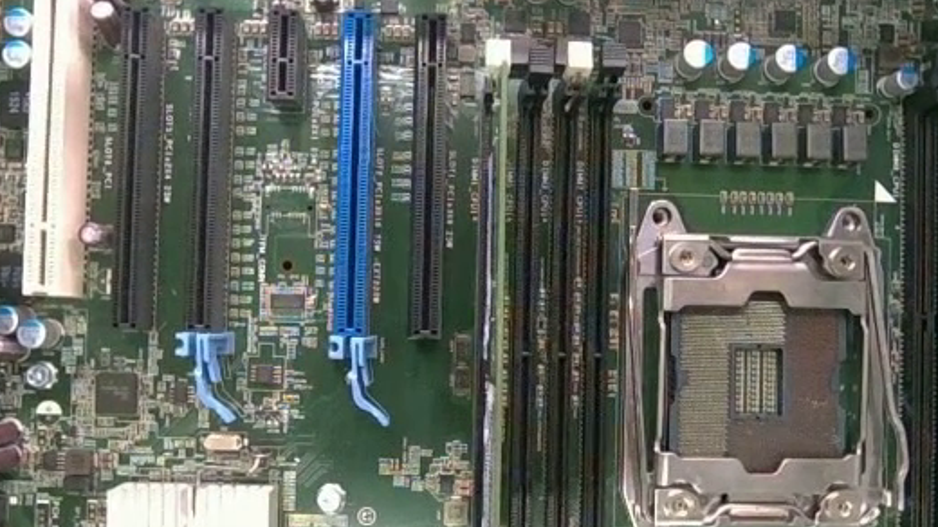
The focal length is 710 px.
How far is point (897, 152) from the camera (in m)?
0.210
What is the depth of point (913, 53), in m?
0.211
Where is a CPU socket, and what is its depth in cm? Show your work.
Position in the image: (762, 416)
Edges: (625, 379), (892, 386)
Size in pixels = sqrt((892 - 625)^2 + (386 - 379)^2) = 267 px
Real size ≈ 7.8 cm
Distance from the camera = focal length * real size / size in pixels = 710 * 7.8 / 267 = 20.7 cm
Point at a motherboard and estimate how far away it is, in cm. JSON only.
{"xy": [424, 222], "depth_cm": 20.2}
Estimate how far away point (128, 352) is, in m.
0.203
